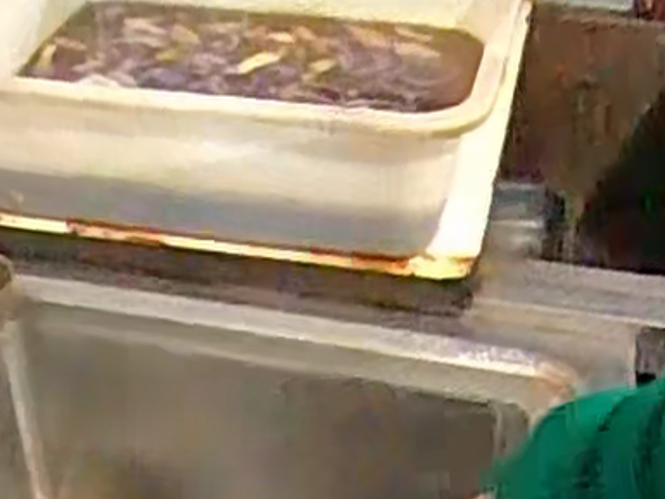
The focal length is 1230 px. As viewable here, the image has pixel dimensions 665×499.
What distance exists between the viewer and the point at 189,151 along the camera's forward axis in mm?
878

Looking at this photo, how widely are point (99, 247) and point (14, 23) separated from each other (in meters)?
0.271

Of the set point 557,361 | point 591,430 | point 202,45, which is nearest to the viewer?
point 591,430

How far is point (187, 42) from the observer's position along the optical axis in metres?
1.086

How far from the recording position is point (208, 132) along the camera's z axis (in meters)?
0.851

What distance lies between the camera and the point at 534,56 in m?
1.242

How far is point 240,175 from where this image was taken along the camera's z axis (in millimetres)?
861

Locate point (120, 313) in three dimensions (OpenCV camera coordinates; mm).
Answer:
(-165, 50, 945)

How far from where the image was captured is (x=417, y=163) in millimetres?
837

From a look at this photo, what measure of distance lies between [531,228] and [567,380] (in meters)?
0.456

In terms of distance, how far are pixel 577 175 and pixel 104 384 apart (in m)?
0.604

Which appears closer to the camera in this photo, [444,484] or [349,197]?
[349,197]

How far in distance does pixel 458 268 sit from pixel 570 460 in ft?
1.690

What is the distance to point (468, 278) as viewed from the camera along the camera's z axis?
0.925 metres

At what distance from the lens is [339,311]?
0.935 metres

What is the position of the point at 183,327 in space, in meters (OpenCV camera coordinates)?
(-0.114, 0.060, 0.935)

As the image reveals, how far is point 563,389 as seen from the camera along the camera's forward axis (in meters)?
0.893

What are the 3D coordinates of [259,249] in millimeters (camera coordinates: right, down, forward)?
(-55, 0, 922)

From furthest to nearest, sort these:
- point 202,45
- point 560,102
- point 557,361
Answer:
point 560,102
point 202,45
point 557,361

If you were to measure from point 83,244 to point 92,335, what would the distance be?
75 mm

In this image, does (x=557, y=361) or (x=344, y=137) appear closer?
(x=344, y=137)

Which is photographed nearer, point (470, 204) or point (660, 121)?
point (470, 204)

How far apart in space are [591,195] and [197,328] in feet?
1.859
